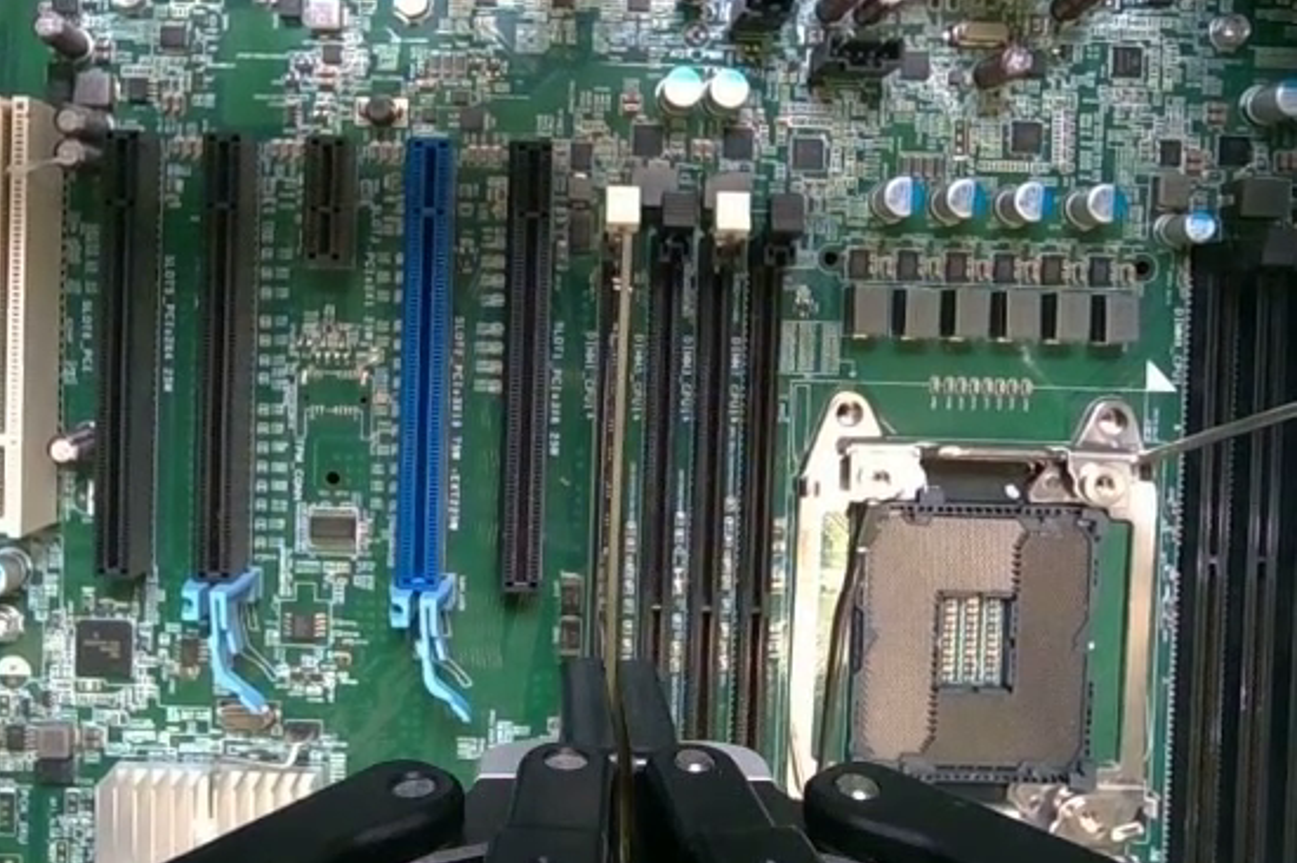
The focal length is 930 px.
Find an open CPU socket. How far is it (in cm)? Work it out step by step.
Pixel: (965, 621)
Edges: (796, 593), (1152, 611)
Size in pixels = √((1152 - 796)² + (611 - 593)²) = 356 px
True size ≈ 7.7 cm
Distance = focal length · true size / size in pixels = 930 · 7.7 / 356 = 20.1 cm
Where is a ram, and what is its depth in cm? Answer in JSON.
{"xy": [607, 446], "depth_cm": 19.3}
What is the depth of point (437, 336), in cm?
18.7
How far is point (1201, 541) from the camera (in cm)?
19.5
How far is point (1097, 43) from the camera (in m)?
0.195
